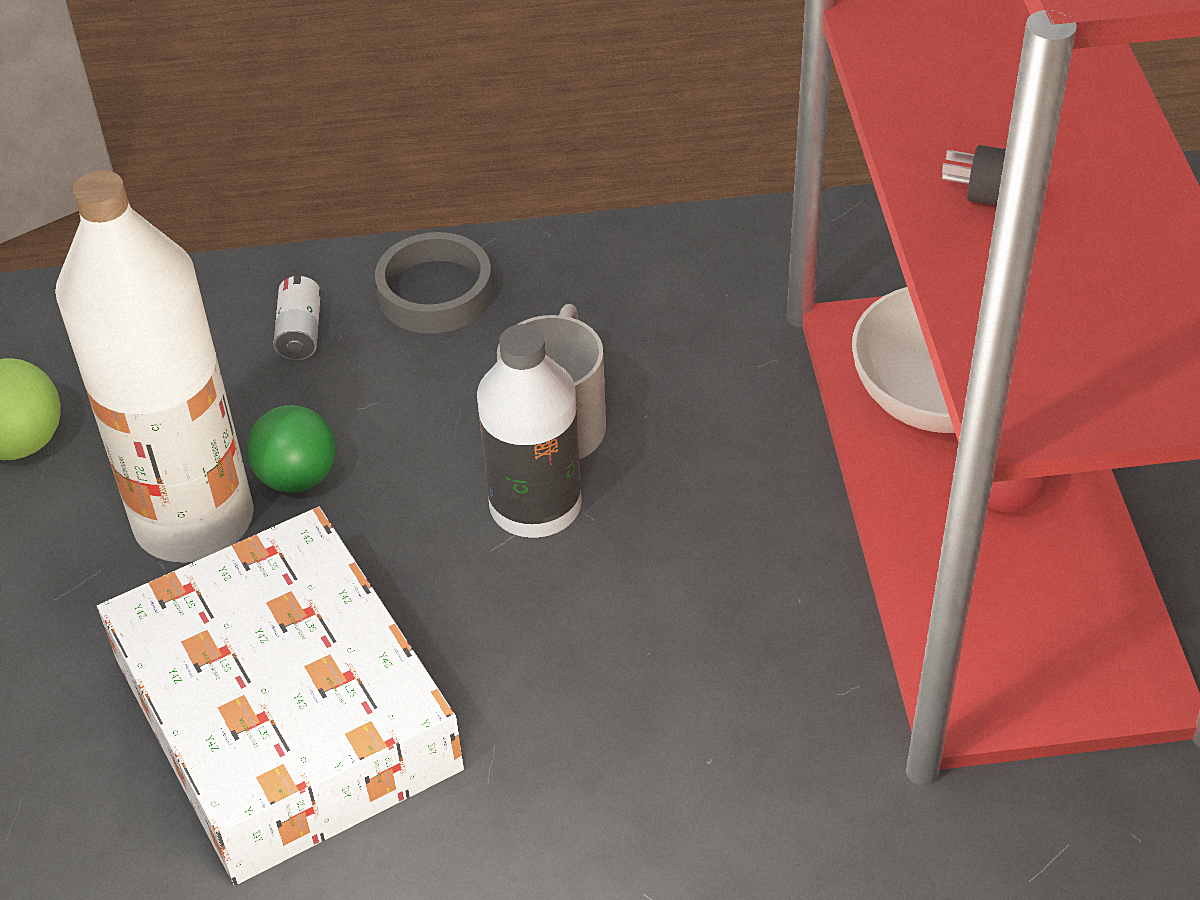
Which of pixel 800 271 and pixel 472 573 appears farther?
pixel 800 271

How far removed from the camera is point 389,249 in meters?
1.566

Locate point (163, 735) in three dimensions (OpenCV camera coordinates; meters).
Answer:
(-0.274, 0.179, 1.225)

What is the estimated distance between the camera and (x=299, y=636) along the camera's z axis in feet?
4.141

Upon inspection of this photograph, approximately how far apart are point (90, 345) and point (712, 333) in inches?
19.86

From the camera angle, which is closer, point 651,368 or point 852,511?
point 852,511

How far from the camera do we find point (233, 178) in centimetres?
312.7

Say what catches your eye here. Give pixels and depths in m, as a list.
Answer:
- battery (297,318): 1.503 m
- bottle (152,377): 1.250 m

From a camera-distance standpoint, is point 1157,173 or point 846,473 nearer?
point 1157,173

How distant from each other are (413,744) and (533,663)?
133 millimetres

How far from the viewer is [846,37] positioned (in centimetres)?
128.6

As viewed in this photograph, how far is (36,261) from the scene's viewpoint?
3009 millimetres

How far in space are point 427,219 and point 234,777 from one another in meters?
1.938

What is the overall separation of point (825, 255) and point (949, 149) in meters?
0.377

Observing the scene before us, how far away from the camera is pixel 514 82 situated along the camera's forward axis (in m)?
3.271

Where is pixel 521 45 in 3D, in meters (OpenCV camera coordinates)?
(-0.134, -0.692, 3.338)

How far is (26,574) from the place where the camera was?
4.543ft

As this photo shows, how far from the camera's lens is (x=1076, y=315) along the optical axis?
3.632 feet
